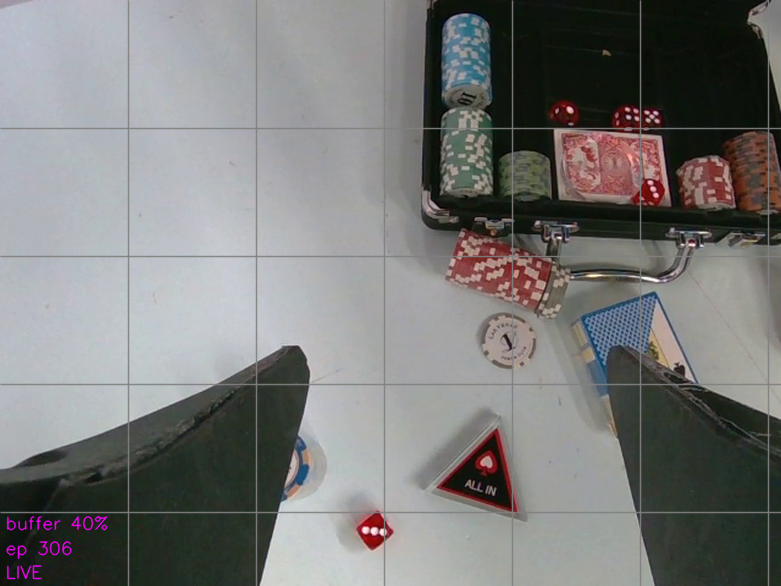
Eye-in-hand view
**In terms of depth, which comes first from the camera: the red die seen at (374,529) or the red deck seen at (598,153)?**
The red die

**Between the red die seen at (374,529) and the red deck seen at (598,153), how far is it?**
313 mm

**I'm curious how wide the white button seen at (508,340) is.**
39 mm

